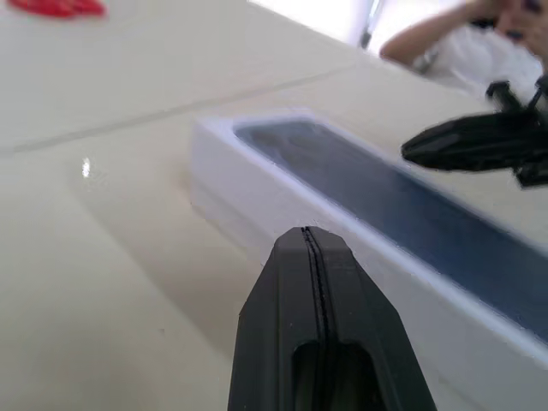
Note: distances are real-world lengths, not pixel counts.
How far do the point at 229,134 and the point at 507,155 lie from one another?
0.499 feet

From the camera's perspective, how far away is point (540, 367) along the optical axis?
89mm

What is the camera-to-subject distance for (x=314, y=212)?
115 mm

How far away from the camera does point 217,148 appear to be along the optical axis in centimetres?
13.6

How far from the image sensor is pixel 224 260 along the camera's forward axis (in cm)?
14.5

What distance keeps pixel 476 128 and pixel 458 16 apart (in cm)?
84.2

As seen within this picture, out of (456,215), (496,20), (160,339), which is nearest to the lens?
(160,339)

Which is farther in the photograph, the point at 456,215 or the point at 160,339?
the point at 456,215

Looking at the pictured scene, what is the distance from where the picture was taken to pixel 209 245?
14.9cm

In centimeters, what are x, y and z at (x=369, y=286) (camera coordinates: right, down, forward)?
(2.0, 1.6, 6.9)

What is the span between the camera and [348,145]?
179 mm

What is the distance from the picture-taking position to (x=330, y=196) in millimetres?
137

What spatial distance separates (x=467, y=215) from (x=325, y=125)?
0.087 m

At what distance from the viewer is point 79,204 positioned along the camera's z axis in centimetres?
14.8

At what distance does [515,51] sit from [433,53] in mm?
190

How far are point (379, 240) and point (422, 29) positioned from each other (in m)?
0.961

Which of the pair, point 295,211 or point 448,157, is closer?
point 295,211

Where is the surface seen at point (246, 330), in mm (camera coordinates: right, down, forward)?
(-5, 23, 63)

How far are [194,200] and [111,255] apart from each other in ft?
0.148

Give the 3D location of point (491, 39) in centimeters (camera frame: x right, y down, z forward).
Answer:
(55.7, -43.2, 85.0)

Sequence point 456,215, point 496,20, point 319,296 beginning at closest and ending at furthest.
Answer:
point 319,296
point 456,215
point 496,20

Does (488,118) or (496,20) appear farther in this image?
(496,20)

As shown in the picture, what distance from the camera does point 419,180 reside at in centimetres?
16.7
